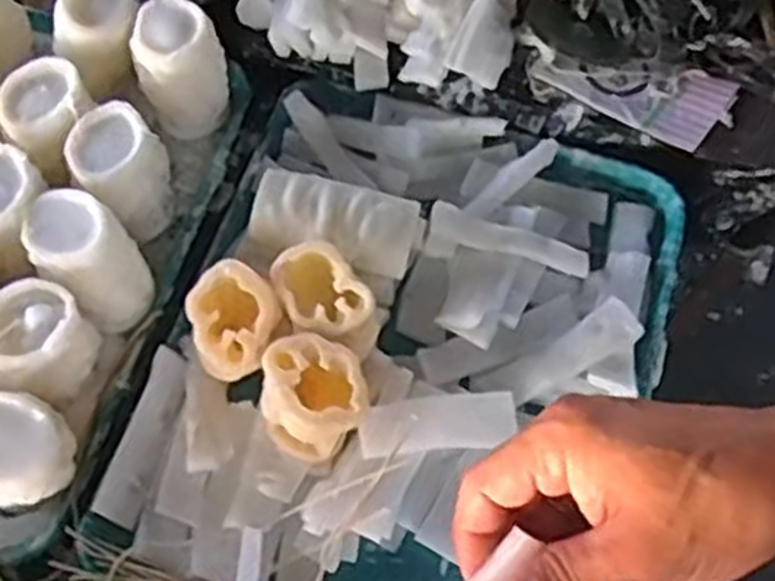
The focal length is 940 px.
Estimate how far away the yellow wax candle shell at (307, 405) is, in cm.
62.2
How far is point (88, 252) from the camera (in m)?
0.646
